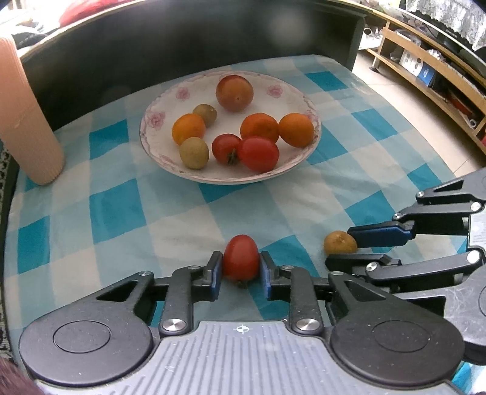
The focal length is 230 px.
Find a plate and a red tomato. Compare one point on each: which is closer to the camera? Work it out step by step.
Plate: pixel (275, 97), depth ≈ 25.1 cm
Red tomato: pixel (240, 257), depth ≈ 14.3 cm
Depths: 14.3 < 25.1
Answer: red tomato
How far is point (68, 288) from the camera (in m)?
0.144
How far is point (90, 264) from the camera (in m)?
0.158
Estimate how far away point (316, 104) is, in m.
0.274
